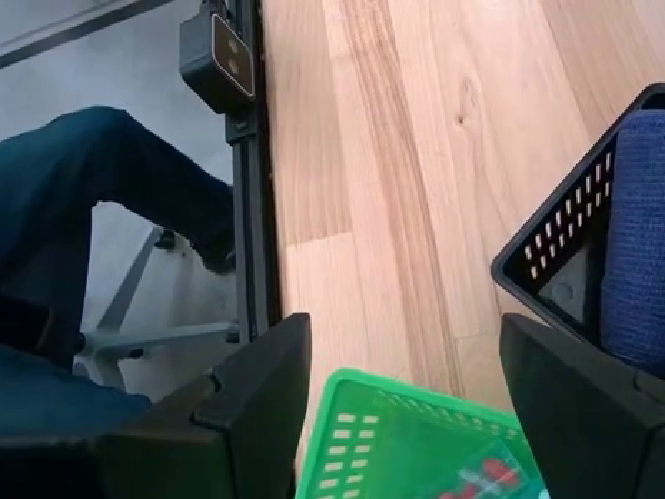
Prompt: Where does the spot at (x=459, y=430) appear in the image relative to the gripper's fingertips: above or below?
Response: Below

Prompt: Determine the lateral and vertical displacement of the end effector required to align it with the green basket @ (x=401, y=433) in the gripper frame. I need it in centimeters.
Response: 0.6 cm right; 11.2 cm down

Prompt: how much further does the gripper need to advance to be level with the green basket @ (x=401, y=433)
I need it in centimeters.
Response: Approx. 9.4 cm

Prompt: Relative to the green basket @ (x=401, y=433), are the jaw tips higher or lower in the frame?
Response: Higher

